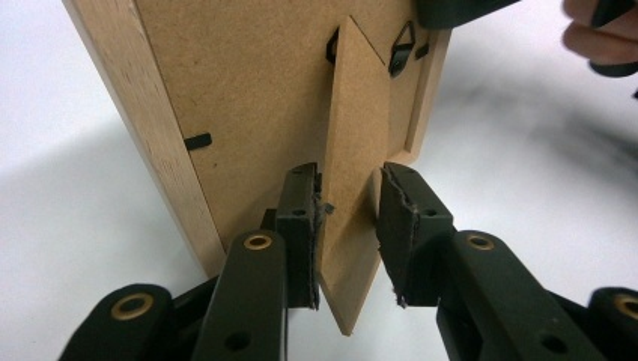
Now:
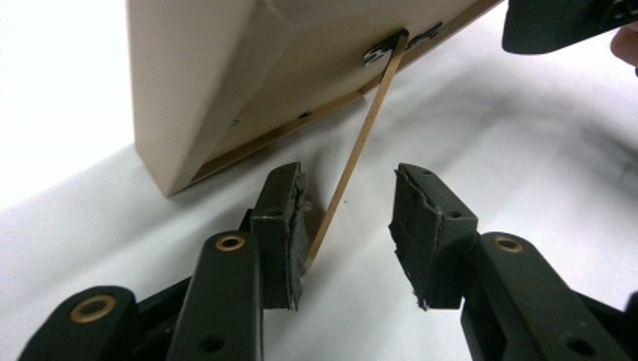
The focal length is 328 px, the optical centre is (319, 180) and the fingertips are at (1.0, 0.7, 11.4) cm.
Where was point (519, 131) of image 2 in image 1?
[502, 119]
